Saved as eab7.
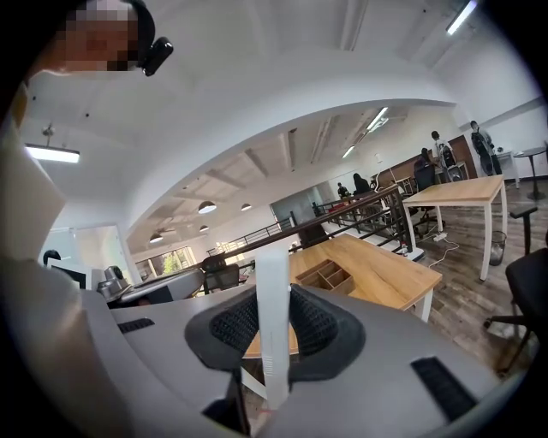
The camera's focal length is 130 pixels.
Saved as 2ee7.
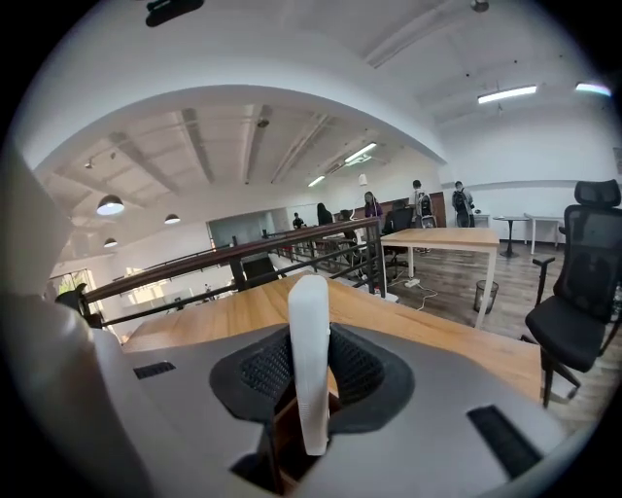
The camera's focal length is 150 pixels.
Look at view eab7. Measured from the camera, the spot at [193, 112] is 151 centimetres away.
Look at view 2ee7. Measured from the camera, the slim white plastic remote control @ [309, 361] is 10 centimetres away.
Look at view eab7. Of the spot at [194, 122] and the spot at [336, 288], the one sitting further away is the spot at [194, 122].
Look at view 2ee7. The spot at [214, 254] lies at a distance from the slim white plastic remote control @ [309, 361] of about 95 centimetres.
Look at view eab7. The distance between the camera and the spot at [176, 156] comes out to 165 centimetres.
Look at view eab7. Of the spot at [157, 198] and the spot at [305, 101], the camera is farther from the spot at [157, 198].
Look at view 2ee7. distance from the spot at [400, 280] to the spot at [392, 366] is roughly 274 centimetres
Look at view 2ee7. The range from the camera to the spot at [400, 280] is 233 centimetres.
